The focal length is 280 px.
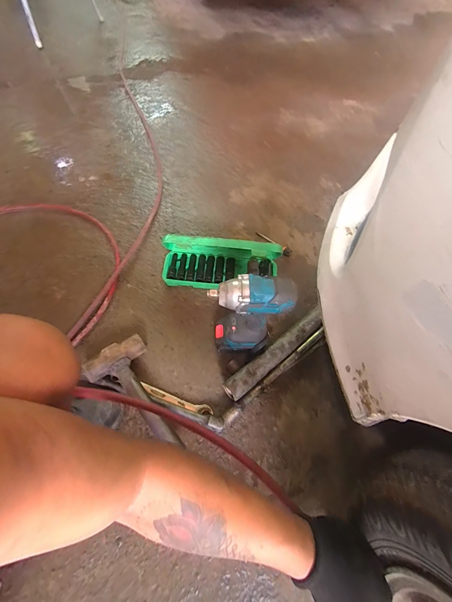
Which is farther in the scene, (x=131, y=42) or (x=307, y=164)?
(x=131, y=42)

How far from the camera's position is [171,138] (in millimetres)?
1008

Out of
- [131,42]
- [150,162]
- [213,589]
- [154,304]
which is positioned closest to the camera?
[213,589]

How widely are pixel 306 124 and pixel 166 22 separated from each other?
1046mm

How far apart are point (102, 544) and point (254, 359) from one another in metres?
0.411

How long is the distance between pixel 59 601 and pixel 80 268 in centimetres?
65.1

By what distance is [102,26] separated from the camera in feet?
4.627

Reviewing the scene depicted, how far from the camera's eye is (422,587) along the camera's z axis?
10.79 inches

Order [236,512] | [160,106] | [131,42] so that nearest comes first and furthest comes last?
[236,512], [160,106], [131,42]

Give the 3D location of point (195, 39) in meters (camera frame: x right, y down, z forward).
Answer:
(-0.147, -1.274, 1.374)

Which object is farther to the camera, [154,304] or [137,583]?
[154,304]

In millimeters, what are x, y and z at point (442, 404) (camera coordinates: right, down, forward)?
(150, 72, 197)

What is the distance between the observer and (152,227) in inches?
32.08

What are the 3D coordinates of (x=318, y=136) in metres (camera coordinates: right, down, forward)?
(0.341, -0.611, 1.047)

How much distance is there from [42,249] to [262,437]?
74.0 centimetres

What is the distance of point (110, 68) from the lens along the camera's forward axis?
4.054 ft

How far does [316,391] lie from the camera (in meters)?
0.625

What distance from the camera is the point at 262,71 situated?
134.2cm

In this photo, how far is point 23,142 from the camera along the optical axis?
37.64 inches

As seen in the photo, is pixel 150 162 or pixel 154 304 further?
pixel 150 162

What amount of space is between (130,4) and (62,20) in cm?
37.6

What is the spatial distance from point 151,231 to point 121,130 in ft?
1.680

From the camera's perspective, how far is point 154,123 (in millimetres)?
1054
